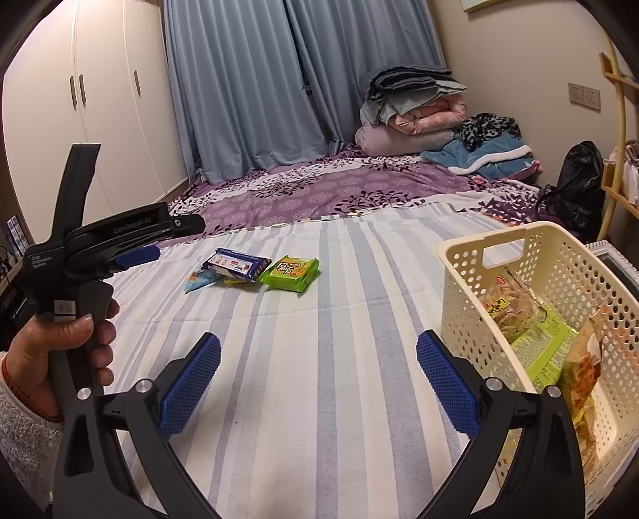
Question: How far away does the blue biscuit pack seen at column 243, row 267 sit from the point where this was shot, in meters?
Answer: Roughly 0.382 m.

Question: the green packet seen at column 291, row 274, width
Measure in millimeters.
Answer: About 77 mm, judging by the image.

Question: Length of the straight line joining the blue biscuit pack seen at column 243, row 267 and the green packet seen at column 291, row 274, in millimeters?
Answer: My estimate is 85 mm.

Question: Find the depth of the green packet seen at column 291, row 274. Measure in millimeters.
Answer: Estimated at 359 mm.

